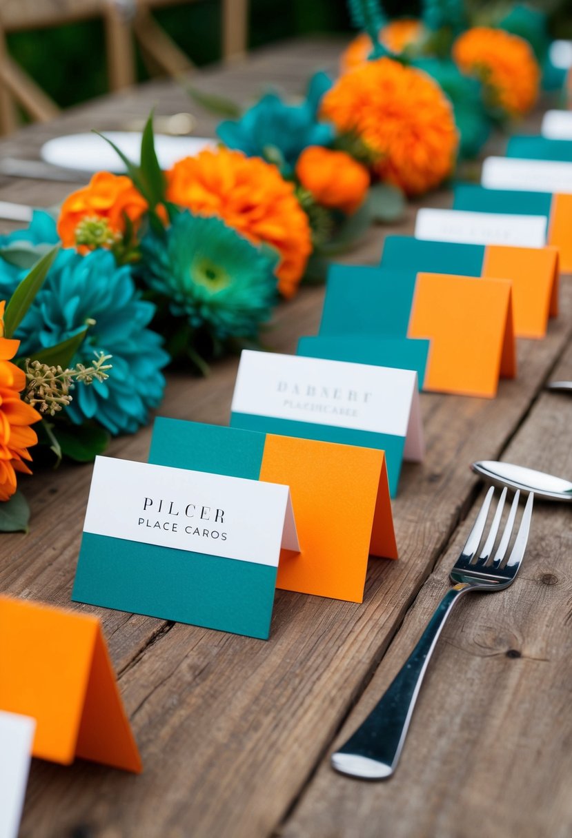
<question>I'm curious how wide the teal and white place card @ (x=185, y=546) is. (in inches)</question>
<answer>To fit around the teal and white place card @ (x=185, y=546), the fingers should spread 3 in.</answer>
<question>Please, the length of the teal and white place card @ (x=185, y=546) (inches)?</question>
<answer>The longest measurement of the teal and white place card @ (x=185, y=546) is around 4 in.</answer>
<question>In the actual world, the teal and white place card @ (x=185, y=546) is how far from the silver fork @ (x=407, y=682) (inches)?</question>
<answer>Going straight from the teal and white place card @ (x=185, y=546) to the silver fork @ (x=407, y=682) covers 5 in.</answer>
